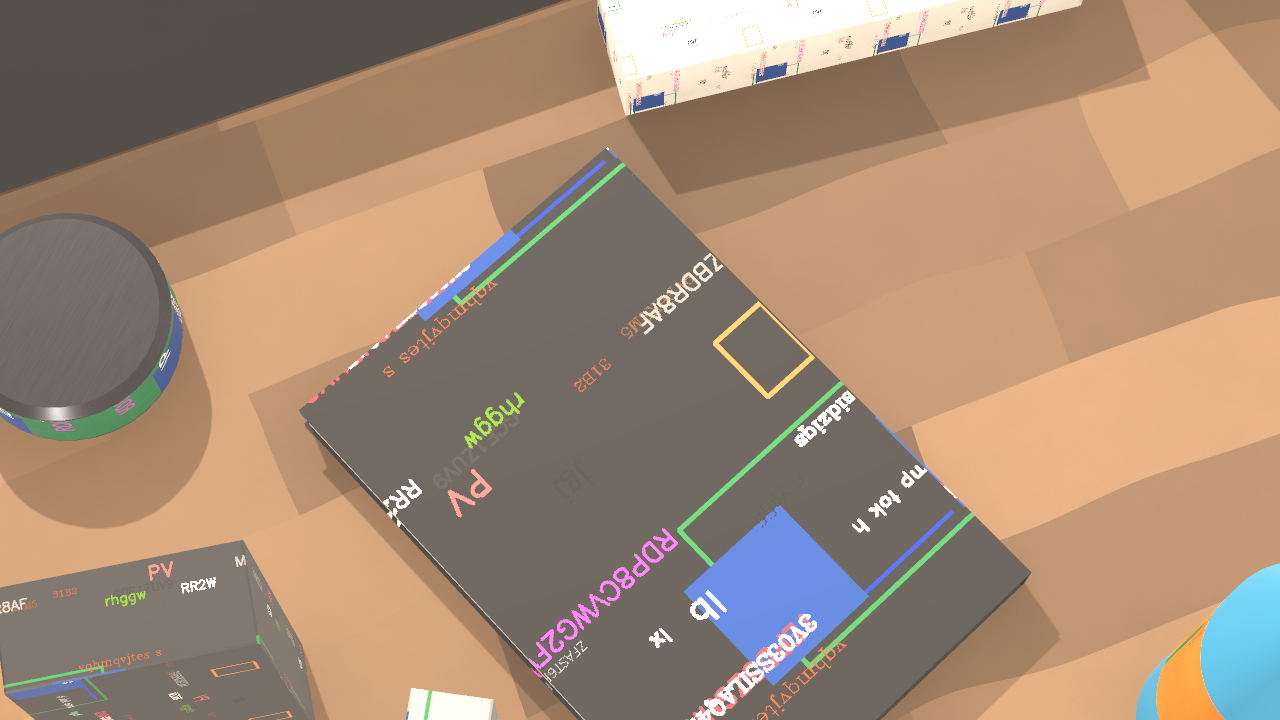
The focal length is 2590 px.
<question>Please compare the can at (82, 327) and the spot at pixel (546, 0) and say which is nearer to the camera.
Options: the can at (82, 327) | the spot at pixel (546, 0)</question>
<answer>the can at (82, 327)</answer>
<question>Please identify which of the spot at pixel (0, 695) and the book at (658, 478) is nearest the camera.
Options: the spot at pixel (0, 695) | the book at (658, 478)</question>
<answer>the book at (658, 478)</answer>
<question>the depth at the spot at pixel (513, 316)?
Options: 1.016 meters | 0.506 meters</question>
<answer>1.016 meters</answer>
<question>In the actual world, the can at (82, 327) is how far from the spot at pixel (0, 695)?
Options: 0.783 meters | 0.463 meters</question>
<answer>0.783 meters</answer>
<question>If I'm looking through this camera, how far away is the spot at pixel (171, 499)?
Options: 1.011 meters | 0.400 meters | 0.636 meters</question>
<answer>1.011 meters</answer>
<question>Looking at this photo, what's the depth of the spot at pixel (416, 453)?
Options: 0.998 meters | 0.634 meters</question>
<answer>0.998 meters</answer>
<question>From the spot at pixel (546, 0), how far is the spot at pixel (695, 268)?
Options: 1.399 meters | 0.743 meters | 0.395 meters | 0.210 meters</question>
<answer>0.395 meters</answer>
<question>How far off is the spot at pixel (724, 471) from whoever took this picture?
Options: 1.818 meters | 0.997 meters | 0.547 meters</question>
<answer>0.997 meters</answer>
